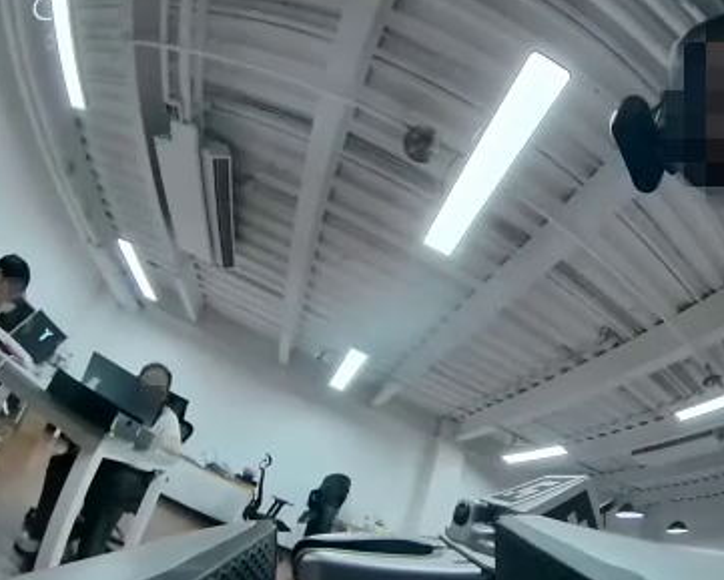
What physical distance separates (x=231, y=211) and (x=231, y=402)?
2.767 metres

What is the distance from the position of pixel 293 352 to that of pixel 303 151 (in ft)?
10.608

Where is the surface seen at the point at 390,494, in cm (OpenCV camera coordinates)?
(39.1, 301.6, 380.3)

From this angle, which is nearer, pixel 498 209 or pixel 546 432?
pixel 498 209

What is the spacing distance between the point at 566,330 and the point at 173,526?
184.69 inches

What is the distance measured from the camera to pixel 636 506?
3.372m

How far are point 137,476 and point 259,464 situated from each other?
2.872m

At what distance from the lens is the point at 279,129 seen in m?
2.307

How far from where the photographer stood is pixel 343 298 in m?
3.551

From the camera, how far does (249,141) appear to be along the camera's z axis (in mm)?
2458

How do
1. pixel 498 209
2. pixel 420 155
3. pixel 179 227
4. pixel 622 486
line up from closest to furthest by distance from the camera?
pixel 420 155
pixel 498 209
pixel 179 227
pixel 622 486

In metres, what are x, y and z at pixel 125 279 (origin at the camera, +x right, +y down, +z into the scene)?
(-3.553, -0.305, 4.053)

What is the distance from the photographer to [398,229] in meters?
2.633

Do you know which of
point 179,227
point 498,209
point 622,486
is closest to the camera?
point 498,209

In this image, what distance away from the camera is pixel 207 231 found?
2939mm

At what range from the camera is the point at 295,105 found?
213.1cm

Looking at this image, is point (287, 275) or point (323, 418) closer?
point (287, 275)

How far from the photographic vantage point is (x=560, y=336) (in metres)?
2.712

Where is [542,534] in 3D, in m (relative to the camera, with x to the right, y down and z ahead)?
(0.059, 0.077, 0.067)

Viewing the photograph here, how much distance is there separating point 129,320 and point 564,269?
19.077ft

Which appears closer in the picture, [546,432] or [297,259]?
[297,259]

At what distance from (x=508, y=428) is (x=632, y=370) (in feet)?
8.899

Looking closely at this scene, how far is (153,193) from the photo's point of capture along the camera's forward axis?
279.7cm
